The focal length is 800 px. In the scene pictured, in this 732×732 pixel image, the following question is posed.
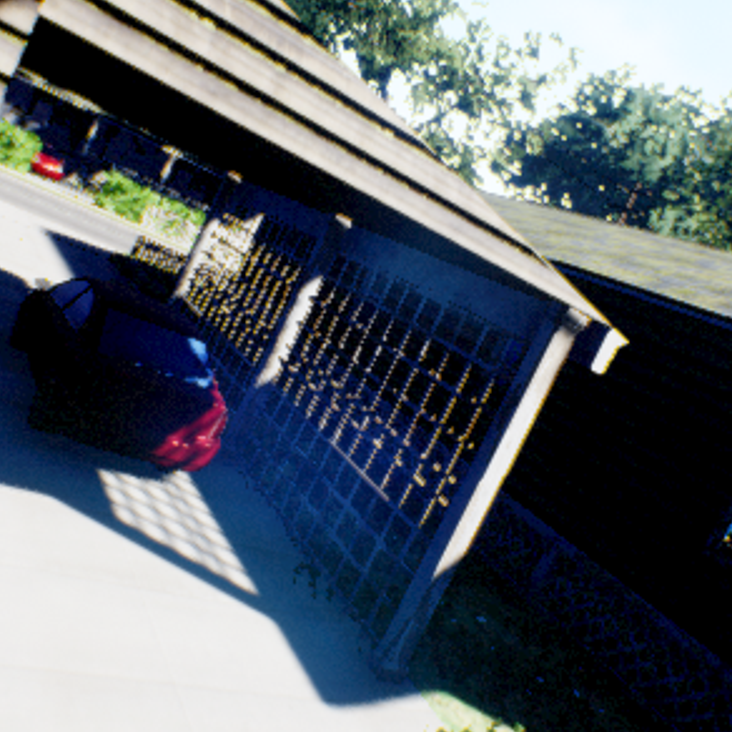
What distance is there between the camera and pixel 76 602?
618 cm

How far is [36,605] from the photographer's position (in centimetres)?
592

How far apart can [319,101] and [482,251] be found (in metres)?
1.71

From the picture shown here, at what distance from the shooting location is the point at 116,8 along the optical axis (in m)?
4.42

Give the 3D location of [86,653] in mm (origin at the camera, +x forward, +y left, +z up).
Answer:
(5654, 1945, -1994)

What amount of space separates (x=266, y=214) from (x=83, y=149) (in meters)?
41.1

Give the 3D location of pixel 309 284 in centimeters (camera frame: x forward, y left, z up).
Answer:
(1098, 77, 113)

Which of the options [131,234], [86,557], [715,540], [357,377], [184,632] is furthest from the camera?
[131,234]

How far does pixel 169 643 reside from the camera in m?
6.24

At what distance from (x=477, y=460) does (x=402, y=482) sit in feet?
24.4

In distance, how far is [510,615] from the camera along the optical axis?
10485mm

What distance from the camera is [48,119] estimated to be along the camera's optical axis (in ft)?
173

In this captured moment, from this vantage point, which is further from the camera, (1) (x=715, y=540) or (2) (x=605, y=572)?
(2) (x=605, y=572)

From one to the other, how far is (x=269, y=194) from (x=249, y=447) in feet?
15.1

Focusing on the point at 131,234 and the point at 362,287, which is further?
the point at 131,234

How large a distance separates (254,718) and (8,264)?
13827 mm

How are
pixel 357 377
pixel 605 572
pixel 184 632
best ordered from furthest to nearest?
pixel 357 377 → pixel 605 572 → pixel 184 632

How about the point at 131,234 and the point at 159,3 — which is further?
the point at 131,234

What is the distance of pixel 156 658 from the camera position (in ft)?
19.6

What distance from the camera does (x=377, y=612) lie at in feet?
27.8

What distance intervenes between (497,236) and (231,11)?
8.19 ft

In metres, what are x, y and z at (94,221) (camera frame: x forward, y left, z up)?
(32.82, 11.07, 5.92)

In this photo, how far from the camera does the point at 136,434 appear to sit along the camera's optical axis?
8645mm
